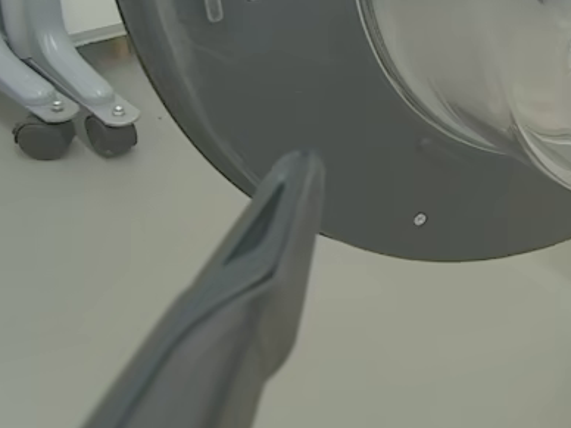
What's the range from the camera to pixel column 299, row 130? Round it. Approx. 0.33 meters.
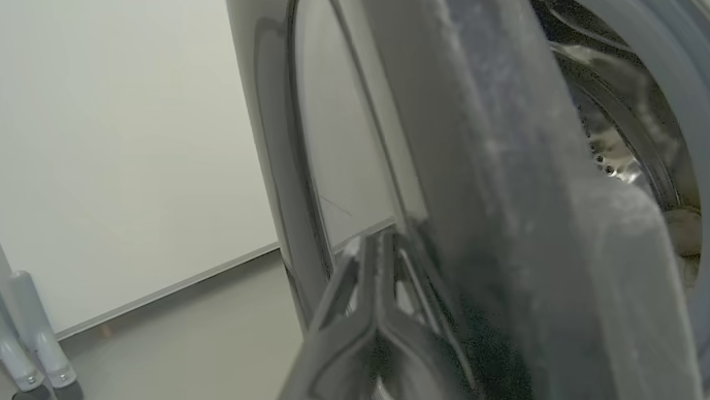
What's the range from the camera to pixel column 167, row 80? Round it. Approx. 1.13 meters.
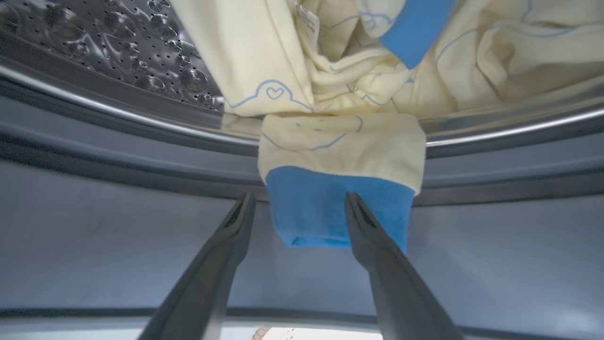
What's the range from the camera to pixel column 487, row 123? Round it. Approx. 0.13 meters.
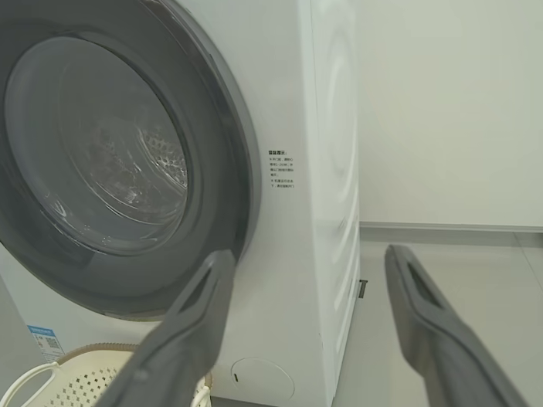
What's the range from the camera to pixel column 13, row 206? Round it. Approx. 0.62 meters.
